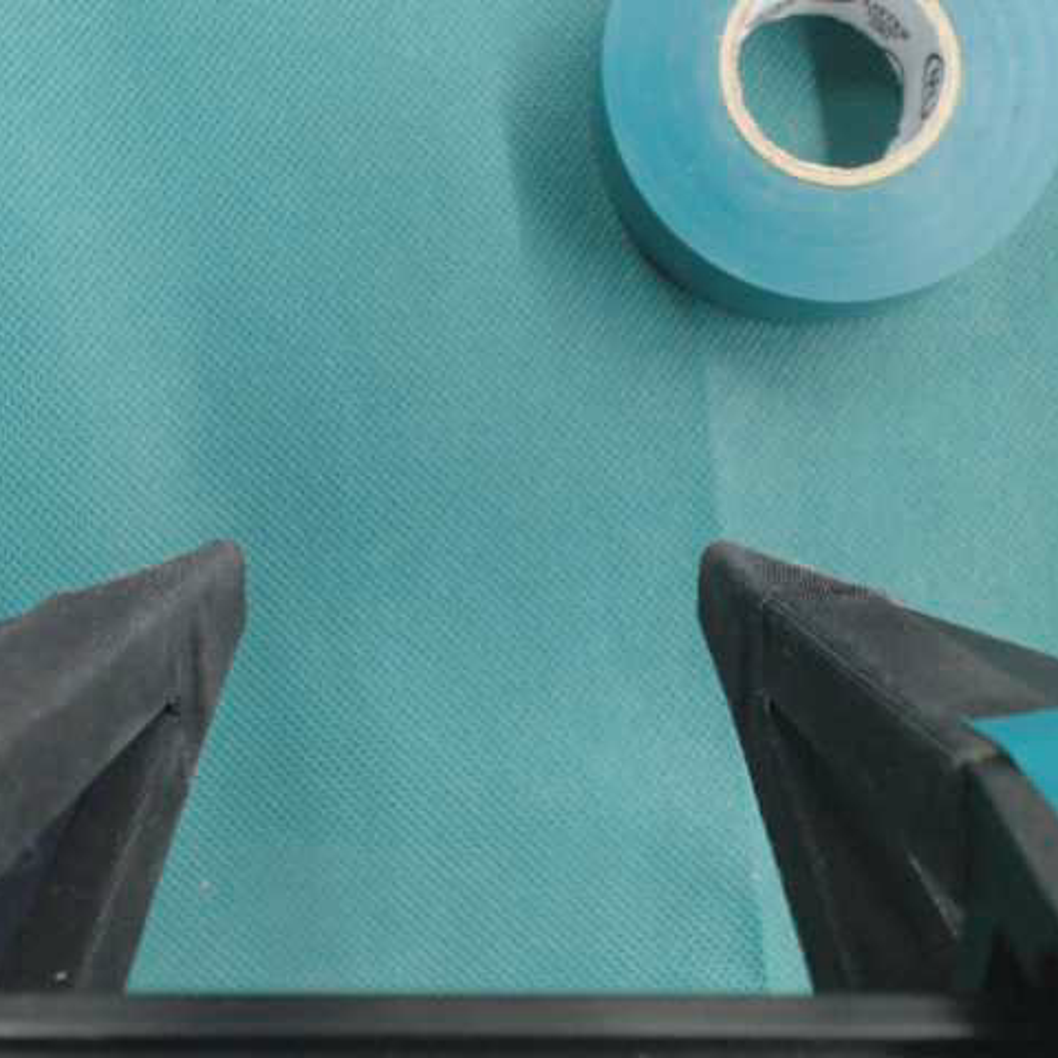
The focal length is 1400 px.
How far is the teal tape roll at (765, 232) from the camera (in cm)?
21.0
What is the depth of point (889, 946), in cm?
11.9
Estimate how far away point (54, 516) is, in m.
0.225
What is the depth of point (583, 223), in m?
0.228
